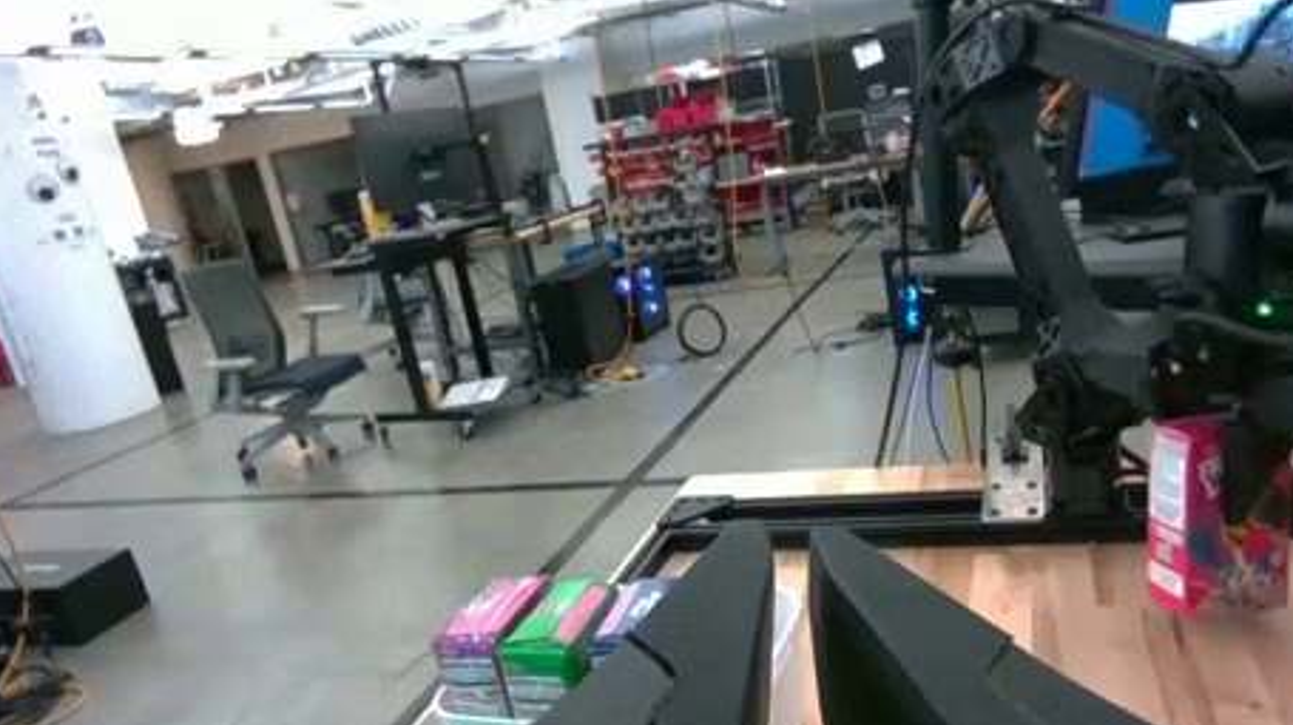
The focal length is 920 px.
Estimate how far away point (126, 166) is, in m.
4.76
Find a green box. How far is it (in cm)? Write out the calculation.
Location: (547, 643)
Edges: (509, 697), (607, 586)
Size in the image = √((607 − 509)² + (697 − 586)²) = 148 px
Physical size ≈ 7.7 cm
Depth = focal length × physical size / size in the image = 920 × 7.7 / 148 = 47.9 cm
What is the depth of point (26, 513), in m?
3.58
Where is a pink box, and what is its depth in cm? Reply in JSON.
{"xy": [1217, 567], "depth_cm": 54.2}
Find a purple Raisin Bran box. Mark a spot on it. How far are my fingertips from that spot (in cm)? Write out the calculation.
Where the fingertips would meet: pixel (789, 560), depth ≈ 11.0 cm
Purple Raisin Bran box: pixel (484, 621), depth ≈ 49.7 cm
Ahead = object depth − fingertip depth = 49.7 − 11.0 = 38.7 cm
Right of the fingertips ≈ -12.9 cm
Down from the fingertips ≈ 10.1 cm
Total distance = √(ahead² + right² + down²) = √(38.7² + (-12.9)² + 10.1²) = 42.0 cm
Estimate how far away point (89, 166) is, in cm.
427.0
